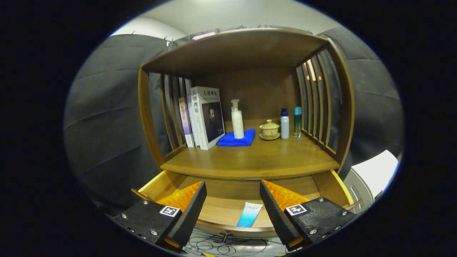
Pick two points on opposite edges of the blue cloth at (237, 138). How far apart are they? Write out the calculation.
Physical size ≈ 15.0 cm
Opposite edges: (219, 141), (254, 136)
Size in the image = sqrt((254 - 219)^2 + (141 - 136)^2) = 35 px
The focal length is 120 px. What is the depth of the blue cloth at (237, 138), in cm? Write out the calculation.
Depth = focal length * physical size / size in the image = 120 * 15.0 / 35 = 51.4 cm
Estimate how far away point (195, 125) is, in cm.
43.2
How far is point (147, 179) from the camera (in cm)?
76.9
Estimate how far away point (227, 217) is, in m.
0.227
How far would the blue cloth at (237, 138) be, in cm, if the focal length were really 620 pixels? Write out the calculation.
Depth = focal length * physical size / size in the image = 620 * 15.0 / 35 = 265.7 cm
